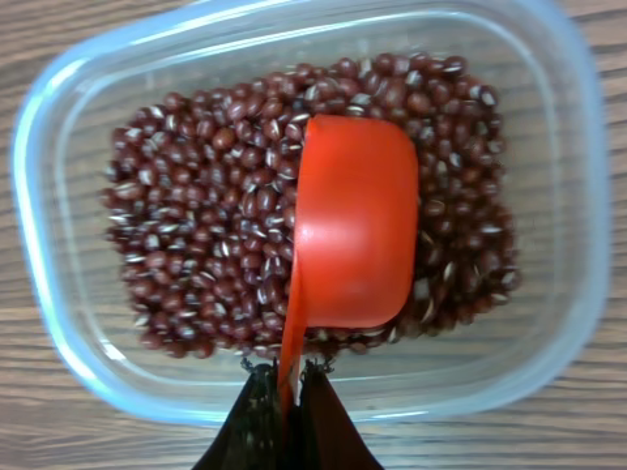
<question>Camera-to-point [405, 110] range? Answer in inches.</question>
<answer>Approx. 5.3 in</answer>
<question>How far from the camera would you say point [226, 285] is? Answer in inches.</question>
<answer>Approx. 5.6 in</answer>
<question>Point [450, 171] further away than point [591, 131]?</question>
<answer>No</answer>
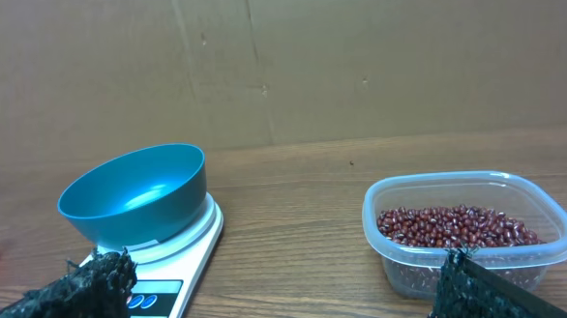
<question>Camera-to-point [451, 88] range? Answer in inches.</question>
<answer>Approx. 21.4 in</answer>
<question>How far from the camera would you say point [343, 224] is? Answer in inches.</question>
<answer>Approx. 15.5 in</answer>
<question>Point [313, 250] further away than point [182, 69]?</question>
<answer>No</answer>
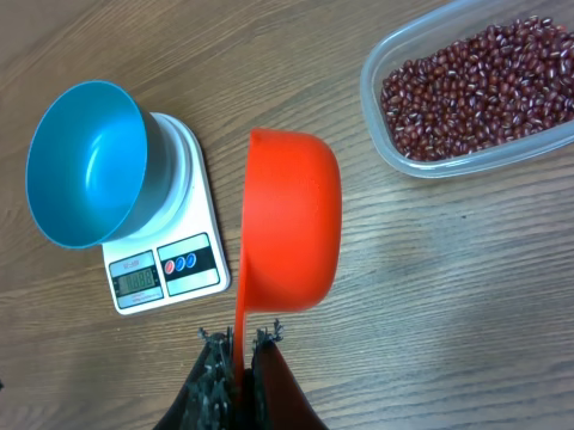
<question>Camera-to-point [193, 124] range? Answer in inches.</question>
<answer>Approx. 17.5 in</answer>
<question>How far from the camera would you say point [535, 127] is? Answer in inches.</question>
<answer>Approx. 11.3 in</answer>
<question>Point [99, 219] further away than point [433, 335]?</question>
<answer>Yes</answer>
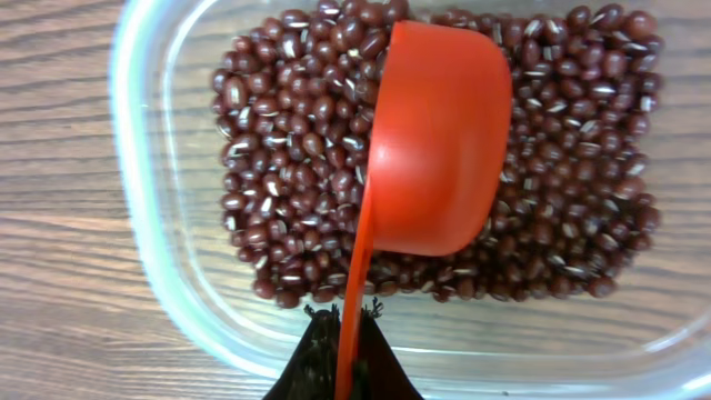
<question>Camera-to-point [670, 331] range? Answer in inches.</question>
<answer>Approx. 6.2 in</answer>
<question>How far from the camera would you say point [629, 131] is? Answer in inches.</question>
<answer>Approx. 4.4 in</answer>
<question>Point [589, 80] further away than point [102, 255]?</question>
<answer>No</answer>
